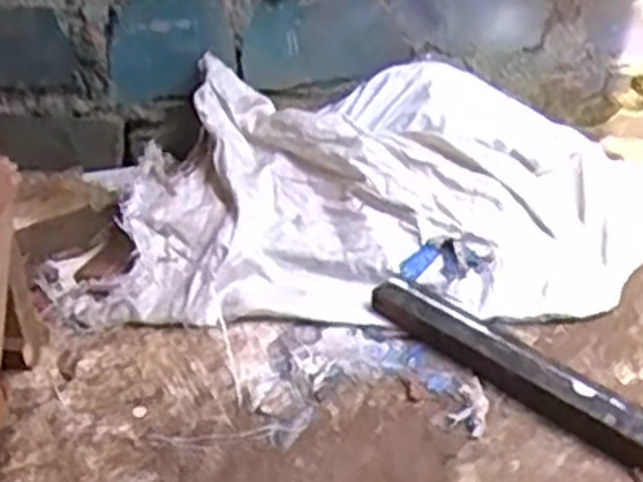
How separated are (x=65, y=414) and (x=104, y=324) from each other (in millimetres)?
166

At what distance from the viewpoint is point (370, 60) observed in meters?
1.678

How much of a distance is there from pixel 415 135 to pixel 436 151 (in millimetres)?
53

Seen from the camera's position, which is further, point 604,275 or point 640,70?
point 640,70

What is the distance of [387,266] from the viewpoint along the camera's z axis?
4.595 feet

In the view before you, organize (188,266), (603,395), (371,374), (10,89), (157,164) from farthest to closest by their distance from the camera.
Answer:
(10,89), (157,164), (188,266), (371,374), (603,395)

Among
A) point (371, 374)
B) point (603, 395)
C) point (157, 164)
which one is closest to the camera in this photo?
point (603, 395)

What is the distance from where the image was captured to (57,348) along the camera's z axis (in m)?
1.367

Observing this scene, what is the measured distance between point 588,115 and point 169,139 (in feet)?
2.538

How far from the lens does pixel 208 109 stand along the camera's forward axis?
62.90 inches

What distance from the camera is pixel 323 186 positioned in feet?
4.863

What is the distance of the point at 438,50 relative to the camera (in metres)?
1.672

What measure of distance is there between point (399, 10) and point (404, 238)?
0.471m

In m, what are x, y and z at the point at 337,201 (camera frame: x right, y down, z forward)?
(0.025, -0.061, 1.462)

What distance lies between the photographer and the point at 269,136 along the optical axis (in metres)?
1.575

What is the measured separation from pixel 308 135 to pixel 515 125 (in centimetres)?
35.2

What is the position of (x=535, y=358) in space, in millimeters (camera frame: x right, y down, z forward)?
(275, 151, 1216)

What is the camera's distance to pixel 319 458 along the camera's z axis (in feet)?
3.862

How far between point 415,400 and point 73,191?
0.824m

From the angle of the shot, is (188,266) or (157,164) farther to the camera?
(157,164)

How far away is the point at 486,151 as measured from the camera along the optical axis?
4.945 feet

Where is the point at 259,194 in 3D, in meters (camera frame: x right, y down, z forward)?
(-0.097, -0.073, 1.502)

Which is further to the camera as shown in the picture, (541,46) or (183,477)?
(541,46)
